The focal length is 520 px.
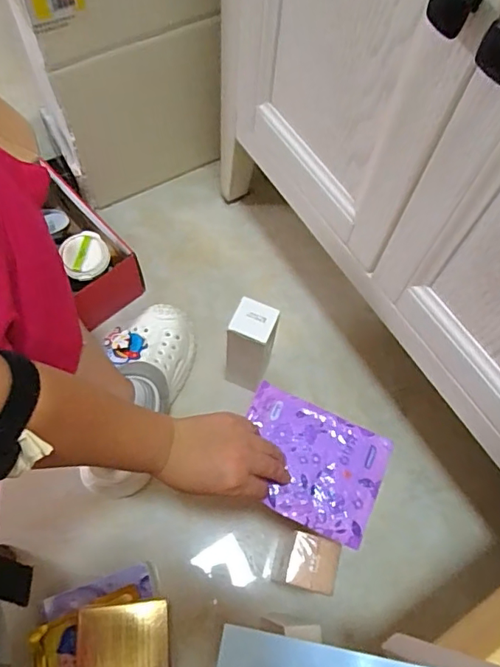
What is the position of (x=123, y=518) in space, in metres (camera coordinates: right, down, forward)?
(-0.163, 0.238, 0.666)

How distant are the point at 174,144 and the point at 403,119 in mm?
522

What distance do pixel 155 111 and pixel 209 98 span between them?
90 mm

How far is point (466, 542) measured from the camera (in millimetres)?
679

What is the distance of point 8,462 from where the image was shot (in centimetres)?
32.8

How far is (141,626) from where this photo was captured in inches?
21.41

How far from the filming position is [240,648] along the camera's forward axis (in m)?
0.20

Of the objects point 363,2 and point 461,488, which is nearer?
point 363,2

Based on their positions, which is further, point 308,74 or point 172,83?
point 172,83

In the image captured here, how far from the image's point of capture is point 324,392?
0.76m

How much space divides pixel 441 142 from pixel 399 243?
0.13 meters

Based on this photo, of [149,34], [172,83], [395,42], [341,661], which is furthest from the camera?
[172,83]

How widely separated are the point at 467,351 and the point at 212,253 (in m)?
0.45

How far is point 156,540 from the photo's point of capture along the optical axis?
66.1 centimetres

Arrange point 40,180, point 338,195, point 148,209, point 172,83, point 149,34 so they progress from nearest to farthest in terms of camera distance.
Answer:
point 40,180
point 338,195
point 149,34
point 172,83
point 148,209

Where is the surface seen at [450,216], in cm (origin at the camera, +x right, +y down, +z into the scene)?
(17.2, -10.0, 44.3)

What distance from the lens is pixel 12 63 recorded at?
3.233 ft

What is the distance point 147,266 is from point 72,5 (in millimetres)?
363

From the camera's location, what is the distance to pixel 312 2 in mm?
483

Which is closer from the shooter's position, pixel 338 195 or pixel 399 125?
pixel 399 125

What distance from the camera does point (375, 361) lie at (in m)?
0.76

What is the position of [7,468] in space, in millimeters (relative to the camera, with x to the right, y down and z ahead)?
(-155, 87, 331)

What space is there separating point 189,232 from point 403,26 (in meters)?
0.51
